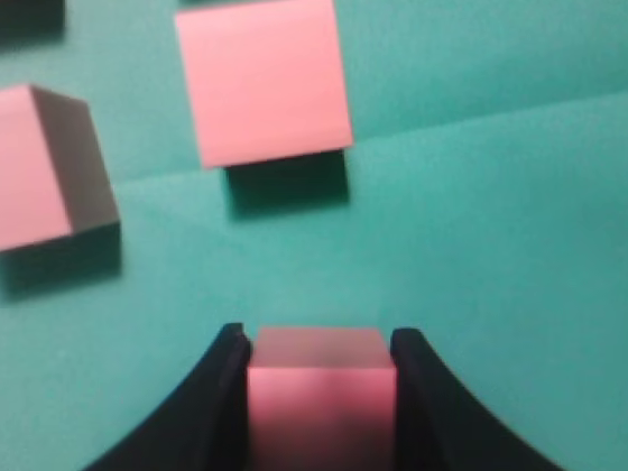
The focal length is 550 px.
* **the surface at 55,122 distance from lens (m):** 0.111
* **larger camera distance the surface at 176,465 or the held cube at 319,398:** held cube at 319,398
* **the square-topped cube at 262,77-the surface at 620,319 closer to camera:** square-topped cube at 262,77
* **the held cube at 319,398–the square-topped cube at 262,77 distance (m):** 0.063
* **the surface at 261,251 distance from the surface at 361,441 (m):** 0.051
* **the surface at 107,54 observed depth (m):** 0.130
